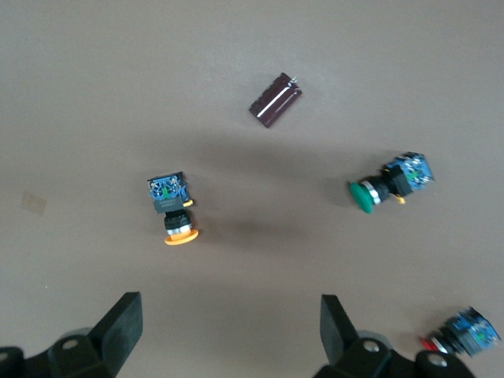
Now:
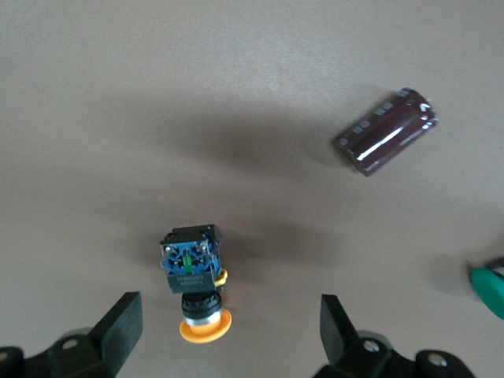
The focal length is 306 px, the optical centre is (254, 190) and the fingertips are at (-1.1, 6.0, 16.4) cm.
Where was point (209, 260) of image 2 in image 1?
[178, 189]
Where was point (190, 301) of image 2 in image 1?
[169, 217]
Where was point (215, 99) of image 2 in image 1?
[176, 91]
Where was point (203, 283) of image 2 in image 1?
[175, 204]
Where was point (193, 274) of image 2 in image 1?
[168, 199]
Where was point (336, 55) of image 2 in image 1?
[243, 57]
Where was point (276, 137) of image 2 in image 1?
[214, 110]
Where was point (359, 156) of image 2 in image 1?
[258, 114]
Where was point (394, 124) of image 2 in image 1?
[275, 93]
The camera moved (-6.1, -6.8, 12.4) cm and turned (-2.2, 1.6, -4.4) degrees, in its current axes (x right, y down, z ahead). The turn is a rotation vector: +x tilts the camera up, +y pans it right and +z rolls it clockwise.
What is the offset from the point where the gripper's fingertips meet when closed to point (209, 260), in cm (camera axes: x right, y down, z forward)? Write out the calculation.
Same point in image 1: (178, 189)
Lens distortion: small
With the camera's turn undone = (178, 189) rotated by (2.2, -1.6, 4.4) degrees = (170, 171)
Disparity in y = 171 - 260 = -89 px
Pixels from centre = 171 - 190 = -19 px
Depth = (focal length * move down - pixels from centre * move ahead) / disparity = (306 * (-6.8) - (-19) * 12.4) / (-89) = (-2080.8 - (-235.6)) / (-89) = -1845.2 / (-89) = 20.7 cm
Right of the camera = (x - centre x) * depth / focal length = (209 - 254) * 20.7 / 306 = -3.0 cm
Down from the camera = (y - centre y) * depth / focal length = (260 - 190) * 20.7 / 306 = 4.7 cm
From the fingertips = (right, down, depth) - fingertips = (-3.0, 4.7, 20.7) - (-1.1, 6.0, 16.4) = (-1.9, -1.3, 4.3) cm
Would the fingertips close on that exact spot? no
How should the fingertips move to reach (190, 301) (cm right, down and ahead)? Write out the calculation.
Same point in image 1: (169, 217)
Lens distortion: small
With the camera's turn undone = (169, 217) rotated by (2.2, -1.6, 4.4) degrees = (159, 198)
Disparity in y = 198 - 301 = -103 px
Pixels from centre = 198 - 190 = 8 px
Depth = (focal length * move down - pixels from centre * move ahead) / disparity = (306 * (-6.8) - 8 * 12.4) / (-103) = (-2080.8 - 99.2) / (-103) = -2180 / (-103) = 21.2 cm
Right of the camera = (x - centre x) * depth / focal length = (190 - 254) * 21.2 / 306 = -4.4 cm
Down from the camera = (y - centre y) * depth / focal length = (301 - 190) * 21.2 / 306 = 7.7 cm
From the fingertips = (right, down, depth) - fingertips = (-4.4, 7.7, 21.2) - (-1.1, 6.0, 16.4) = (-3.3, 1.7, 4.8) cm
Would the fingertips close on that exact spot? no
